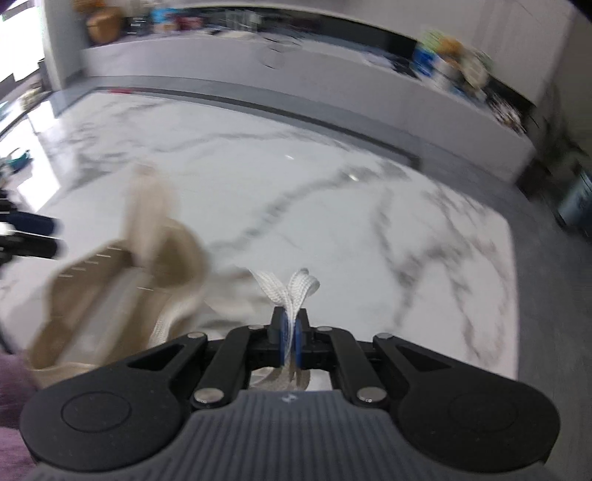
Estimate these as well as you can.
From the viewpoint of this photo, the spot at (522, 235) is 103cm away.
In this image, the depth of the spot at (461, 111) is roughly 110cm.
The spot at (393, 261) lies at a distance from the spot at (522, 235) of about 123cm.
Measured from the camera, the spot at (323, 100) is 139cm away.
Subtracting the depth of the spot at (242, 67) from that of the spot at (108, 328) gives -114cm.
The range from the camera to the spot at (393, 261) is 36cm.
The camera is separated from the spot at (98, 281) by 24cm.
